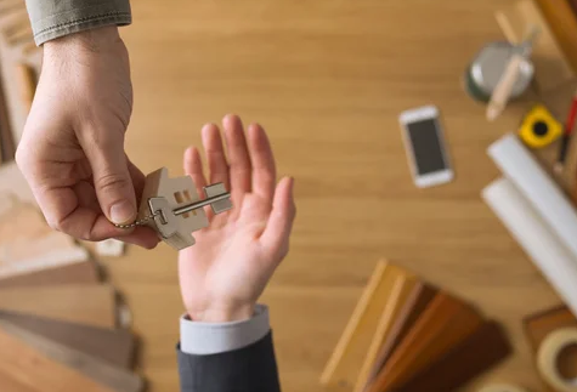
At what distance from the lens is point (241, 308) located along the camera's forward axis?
2.17 feet

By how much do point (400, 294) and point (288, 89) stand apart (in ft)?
1.24

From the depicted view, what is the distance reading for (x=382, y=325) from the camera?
867 mm

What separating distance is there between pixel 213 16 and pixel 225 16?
0.02m

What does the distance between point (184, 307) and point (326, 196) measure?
0.95 feet

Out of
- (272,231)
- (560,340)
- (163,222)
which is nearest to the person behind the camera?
(163,222)

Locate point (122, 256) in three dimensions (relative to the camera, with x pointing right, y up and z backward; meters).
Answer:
(-0.27, -0.10, -0.89)

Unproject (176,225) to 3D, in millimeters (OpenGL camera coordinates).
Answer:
(-109, -28, -535)

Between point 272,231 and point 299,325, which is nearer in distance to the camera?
point 272,231

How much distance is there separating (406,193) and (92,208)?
0.51m

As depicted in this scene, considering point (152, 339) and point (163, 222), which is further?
point (152, 339)

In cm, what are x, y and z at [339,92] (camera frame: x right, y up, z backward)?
(8, 17, -91)

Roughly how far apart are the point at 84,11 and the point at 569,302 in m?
0.80

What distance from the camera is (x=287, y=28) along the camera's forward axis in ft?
3.02

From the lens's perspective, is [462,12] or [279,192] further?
[462,12]

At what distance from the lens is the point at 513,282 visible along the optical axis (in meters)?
0.89

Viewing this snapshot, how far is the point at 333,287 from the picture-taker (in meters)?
0.88

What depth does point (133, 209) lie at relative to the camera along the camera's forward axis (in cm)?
53

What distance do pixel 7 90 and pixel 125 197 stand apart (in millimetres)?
539

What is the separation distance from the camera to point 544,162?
0.90 meters

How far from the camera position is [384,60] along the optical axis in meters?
0.92

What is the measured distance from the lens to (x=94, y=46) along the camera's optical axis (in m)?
0.55

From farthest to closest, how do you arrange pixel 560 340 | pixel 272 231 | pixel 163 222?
pixel 560 340
pixel 272 231
pixel 163 222
